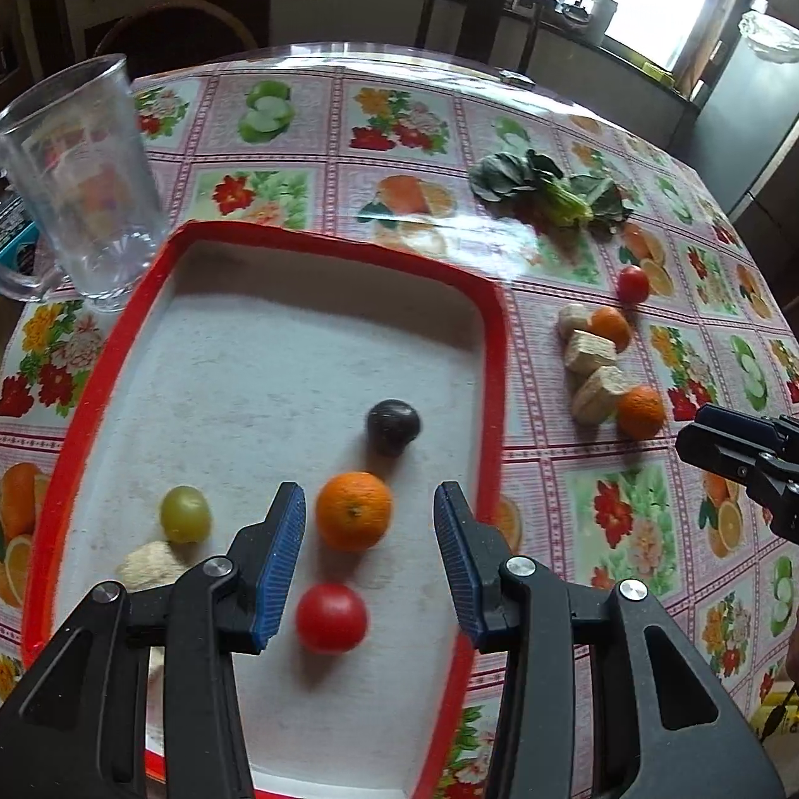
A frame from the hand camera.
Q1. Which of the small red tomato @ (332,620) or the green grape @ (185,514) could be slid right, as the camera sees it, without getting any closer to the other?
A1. the small red tomato

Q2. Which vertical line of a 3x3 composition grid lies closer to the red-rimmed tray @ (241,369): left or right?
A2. left

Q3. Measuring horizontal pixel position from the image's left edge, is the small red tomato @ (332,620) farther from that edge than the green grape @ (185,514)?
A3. yes

